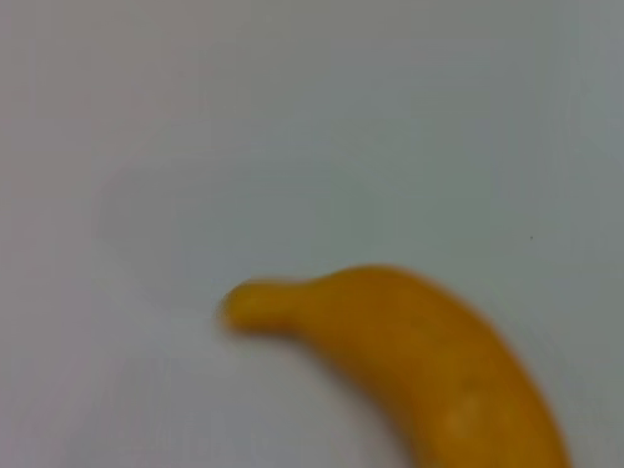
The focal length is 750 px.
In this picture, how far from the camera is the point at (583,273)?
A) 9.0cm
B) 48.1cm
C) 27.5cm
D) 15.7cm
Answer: C) 27.5cm
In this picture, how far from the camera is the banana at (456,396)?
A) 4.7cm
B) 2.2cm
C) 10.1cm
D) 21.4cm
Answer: D) 21.4cm
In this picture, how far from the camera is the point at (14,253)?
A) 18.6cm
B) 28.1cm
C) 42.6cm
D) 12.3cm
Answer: B) 28.1cm
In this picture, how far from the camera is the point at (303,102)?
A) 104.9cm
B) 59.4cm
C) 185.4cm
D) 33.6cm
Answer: D) 33.6cm
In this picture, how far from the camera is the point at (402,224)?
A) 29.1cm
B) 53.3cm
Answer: A) 29.1cm
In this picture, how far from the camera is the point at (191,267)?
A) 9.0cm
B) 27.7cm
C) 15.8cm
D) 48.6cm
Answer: B) 27.7cm
